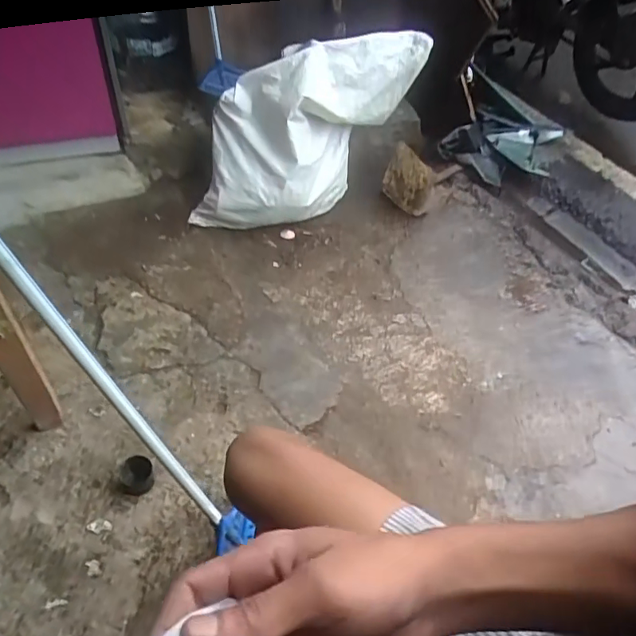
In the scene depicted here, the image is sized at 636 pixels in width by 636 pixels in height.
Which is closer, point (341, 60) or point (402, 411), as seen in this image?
point (402, 411)

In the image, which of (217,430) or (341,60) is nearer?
(217,430)

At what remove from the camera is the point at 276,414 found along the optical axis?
1.270m

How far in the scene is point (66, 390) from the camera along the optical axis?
50.34 inches

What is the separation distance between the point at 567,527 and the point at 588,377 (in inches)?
51.09

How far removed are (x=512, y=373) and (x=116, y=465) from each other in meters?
1.042

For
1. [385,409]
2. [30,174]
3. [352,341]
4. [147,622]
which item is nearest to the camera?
[147,622]

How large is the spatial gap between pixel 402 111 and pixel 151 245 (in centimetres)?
97.2

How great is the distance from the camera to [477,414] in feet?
4.448

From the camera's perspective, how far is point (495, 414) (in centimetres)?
136.5

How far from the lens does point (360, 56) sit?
4.712 feet

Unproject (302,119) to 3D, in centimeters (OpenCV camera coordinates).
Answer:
(-4.6, -59.1, 155.4)

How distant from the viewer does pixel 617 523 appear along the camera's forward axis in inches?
12.69

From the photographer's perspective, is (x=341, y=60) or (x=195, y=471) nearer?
(x=195, y=471)

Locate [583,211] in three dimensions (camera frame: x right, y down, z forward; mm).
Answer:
(989, -397, 1943)

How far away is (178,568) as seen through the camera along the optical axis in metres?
1.006

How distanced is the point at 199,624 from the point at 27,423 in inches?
45.36

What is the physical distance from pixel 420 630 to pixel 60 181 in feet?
5.848

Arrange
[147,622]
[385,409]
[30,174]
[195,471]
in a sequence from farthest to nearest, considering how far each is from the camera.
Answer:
1. [30,174]
2. [385,409]
3. [195,471]
4. [147,622]

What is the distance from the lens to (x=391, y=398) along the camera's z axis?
4.439 ft

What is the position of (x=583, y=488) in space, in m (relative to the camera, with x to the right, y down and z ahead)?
(0.623, 0.402, 1.225)

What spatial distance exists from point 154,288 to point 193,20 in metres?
0.897

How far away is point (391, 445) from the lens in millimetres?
1261
